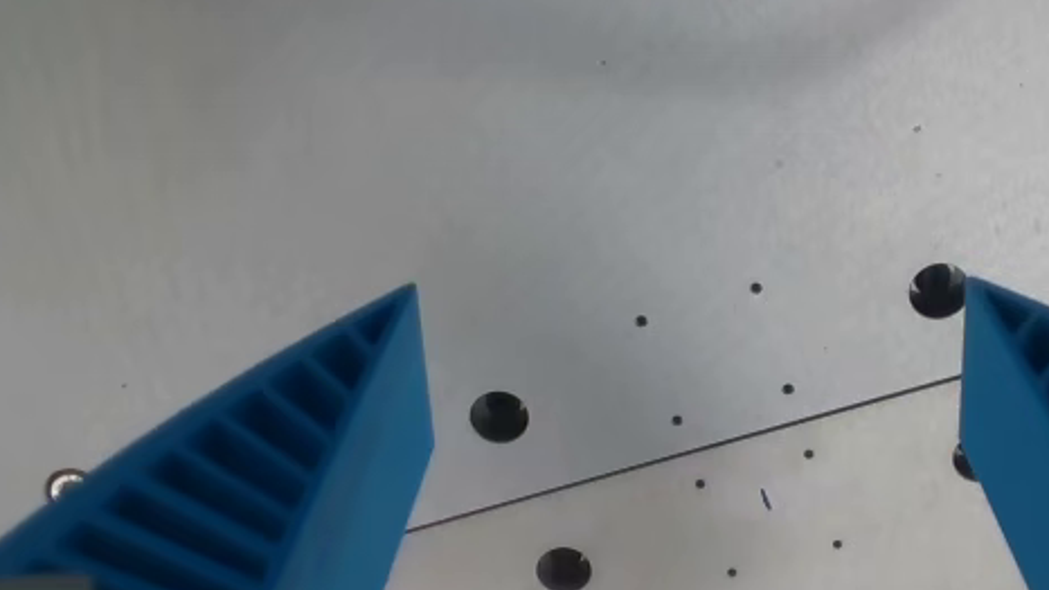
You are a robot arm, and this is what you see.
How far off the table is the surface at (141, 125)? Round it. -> 0 cm
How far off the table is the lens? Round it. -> 37 cm
